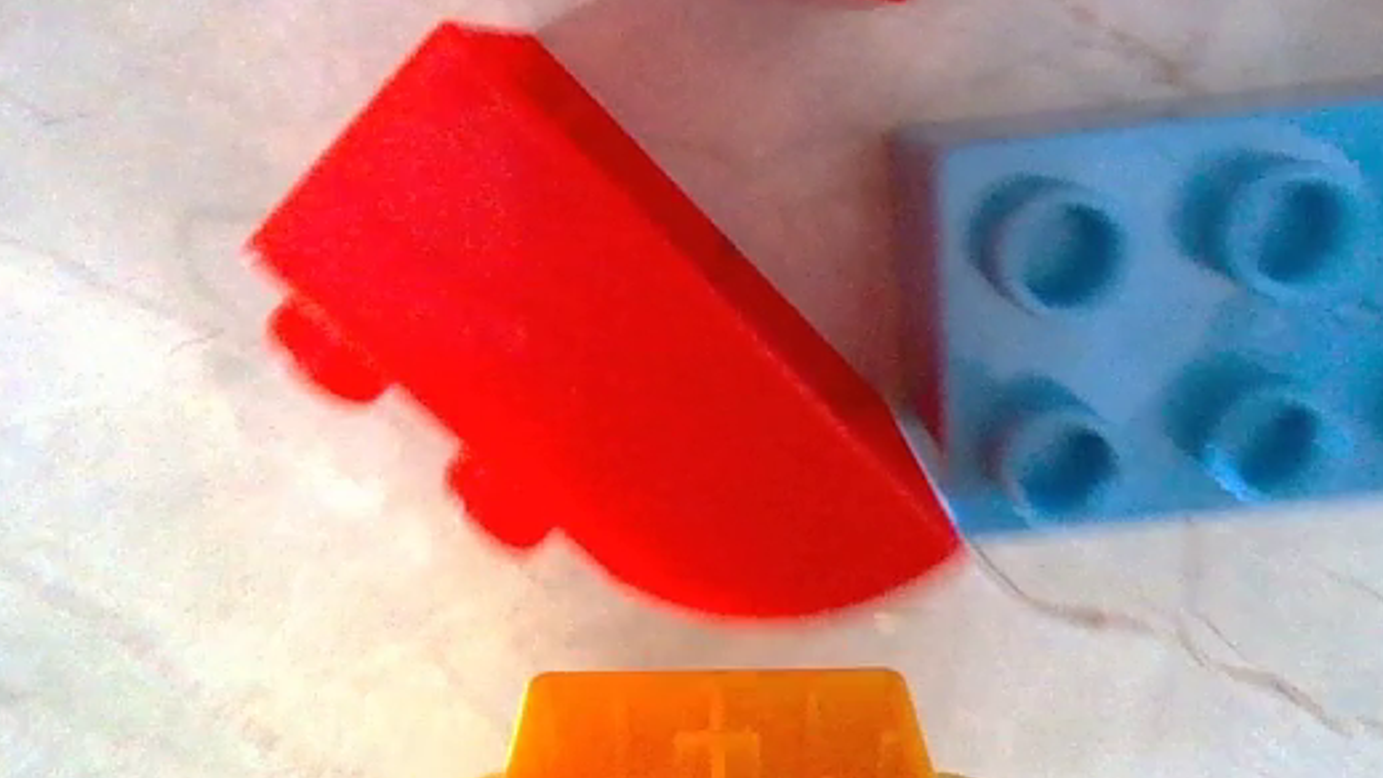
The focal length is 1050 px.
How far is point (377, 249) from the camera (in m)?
0.06
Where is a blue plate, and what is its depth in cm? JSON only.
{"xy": [1248, 318], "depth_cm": 7.7}
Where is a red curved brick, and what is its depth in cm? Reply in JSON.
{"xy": [595, 424], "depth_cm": 6.7}
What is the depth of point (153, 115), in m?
0.09
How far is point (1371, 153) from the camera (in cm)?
7.4
